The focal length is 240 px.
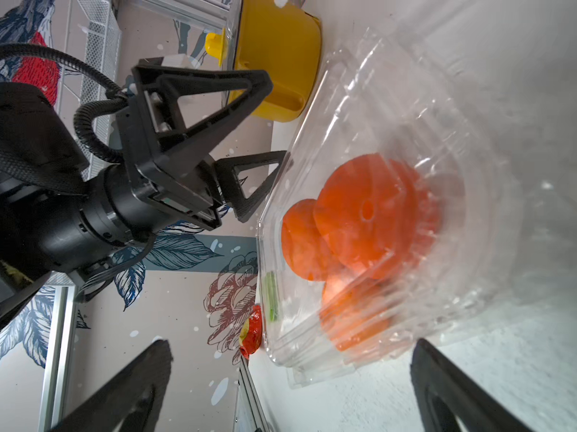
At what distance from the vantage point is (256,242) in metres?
0.624

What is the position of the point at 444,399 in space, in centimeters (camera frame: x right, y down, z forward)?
(4.9, 5.4, 7.6)

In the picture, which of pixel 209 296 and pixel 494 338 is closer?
pixel 494 338

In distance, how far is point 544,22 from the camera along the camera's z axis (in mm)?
120

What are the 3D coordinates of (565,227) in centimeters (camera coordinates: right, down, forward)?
(12.4, 0.5, 10.8)

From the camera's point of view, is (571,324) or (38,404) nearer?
(571,324)

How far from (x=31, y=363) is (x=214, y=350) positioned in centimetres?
34.5

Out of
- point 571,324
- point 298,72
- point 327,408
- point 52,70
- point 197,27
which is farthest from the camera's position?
point 197,27

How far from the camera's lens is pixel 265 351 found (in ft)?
1.509

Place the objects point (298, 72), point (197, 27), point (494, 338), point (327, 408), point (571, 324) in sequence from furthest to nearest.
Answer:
point (197, 27)
point (298, 72)
point (327, 408)
point (494, 338)
point (571, 324)

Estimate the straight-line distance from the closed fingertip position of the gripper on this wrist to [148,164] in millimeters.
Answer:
110

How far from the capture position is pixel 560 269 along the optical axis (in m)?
0.108

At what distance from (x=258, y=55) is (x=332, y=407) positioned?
39.4 cm

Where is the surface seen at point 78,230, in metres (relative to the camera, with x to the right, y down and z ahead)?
(-0.150, 0.010, 0.174)

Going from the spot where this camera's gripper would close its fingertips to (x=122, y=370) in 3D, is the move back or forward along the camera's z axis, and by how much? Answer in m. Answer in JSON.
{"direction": "back", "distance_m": 0.019}

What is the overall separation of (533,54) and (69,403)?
32.09 inches

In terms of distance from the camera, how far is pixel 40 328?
1.582ft

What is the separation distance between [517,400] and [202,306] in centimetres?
58.2

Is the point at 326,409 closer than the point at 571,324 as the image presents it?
No

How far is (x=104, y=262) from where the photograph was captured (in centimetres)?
20.2

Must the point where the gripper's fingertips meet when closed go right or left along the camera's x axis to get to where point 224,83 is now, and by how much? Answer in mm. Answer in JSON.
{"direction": "left", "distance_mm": 41}

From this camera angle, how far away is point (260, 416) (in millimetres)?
450

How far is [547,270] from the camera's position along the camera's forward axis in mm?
112

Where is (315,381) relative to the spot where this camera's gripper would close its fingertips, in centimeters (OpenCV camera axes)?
(3.1, 13.4, 19.3)

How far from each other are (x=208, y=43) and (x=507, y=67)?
363 millimetres

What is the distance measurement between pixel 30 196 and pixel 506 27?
0.323 m

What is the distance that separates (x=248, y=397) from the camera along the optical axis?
527 millimetres
